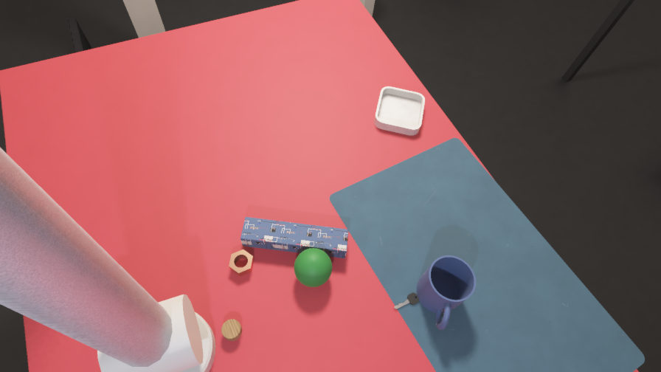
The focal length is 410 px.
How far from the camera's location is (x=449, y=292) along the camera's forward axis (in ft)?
2.398

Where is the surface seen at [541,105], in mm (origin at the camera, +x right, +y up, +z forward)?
(1166, 446, 2242)

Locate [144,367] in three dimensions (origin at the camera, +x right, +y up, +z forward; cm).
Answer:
(-23.7, -23.0, 51.7)

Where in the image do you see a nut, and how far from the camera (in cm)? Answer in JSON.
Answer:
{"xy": [240, 256], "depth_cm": 73.2}

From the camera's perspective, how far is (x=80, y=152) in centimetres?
83.4

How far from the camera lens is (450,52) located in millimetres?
2407

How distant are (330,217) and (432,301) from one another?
246 mm

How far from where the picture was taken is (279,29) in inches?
41.62

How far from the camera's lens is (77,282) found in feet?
1.041

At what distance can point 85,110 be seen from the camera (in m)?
0.888

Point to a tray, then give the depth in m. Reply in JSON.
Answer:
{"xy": [400, 111], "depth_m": 0.941}

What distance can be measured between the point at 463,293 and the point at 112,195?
2.230ft

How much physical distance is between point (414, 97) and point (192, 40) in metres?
0.571

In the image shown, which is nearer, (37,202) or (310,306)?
(37,202)

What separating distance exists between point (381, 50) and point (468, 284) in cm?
63.4

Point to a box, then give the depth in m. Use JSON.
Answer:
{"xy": [293, 237], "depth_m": 0.731}

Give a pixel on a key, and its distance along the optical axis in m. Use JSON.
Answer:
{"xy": [409, 300], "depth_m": 0.720}

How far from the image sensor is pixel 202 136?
874 millimetres

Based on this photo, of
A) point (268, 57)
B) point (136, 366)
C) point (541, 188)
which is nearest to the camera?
point (136, 366)

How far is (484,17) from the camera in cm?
259.3
